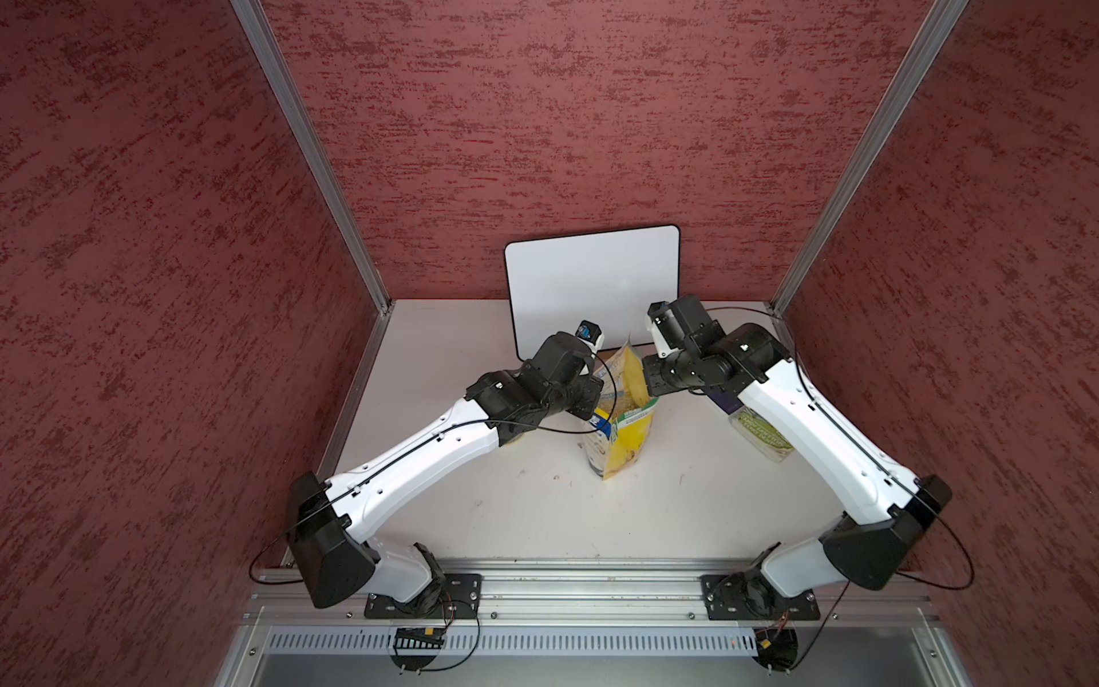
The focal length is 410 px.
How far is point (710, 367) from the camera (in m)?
0.500
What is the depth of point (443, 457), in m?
0.457
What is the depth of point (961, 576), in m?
0.695
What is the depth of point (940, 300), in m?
0.743
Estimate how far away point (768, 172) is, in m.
0.957
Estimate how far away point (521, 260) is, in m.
0.925
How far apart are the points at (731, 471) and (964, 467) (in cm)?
38.8
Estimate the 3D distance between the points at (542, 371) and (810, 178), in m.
0.855
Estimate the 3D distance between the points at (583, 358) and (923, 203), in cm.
74.9
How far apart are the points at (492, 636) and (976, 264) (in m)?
1.019
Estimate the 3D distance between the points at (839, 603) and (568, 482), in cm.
52.2
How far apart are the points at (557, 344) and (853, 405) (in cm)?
81.5
